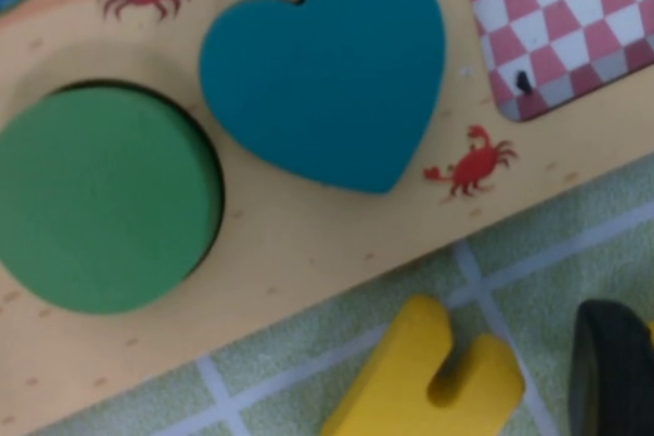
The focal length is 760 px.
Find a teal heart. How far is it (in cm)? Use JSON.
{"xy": [328, 72], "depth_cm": 10.8}
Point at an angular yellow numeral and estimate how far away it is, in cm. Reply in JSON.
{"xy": [421, 392], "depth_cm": 11.6}
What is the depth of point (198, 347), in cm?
12.0
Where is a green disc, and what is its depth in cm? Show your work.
Position in the image: (102, 199)
Edges: (111, 86), (111, 313)
Span in the image = 313 − 86 = 227 px
Real span ≈ 3.3 cm
Depth = focal length × real span / span in the image = 760 × 3.3 / 227 = 11.0 cm
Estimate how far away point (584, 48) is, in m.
0.12
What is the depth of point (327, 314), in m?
0.13
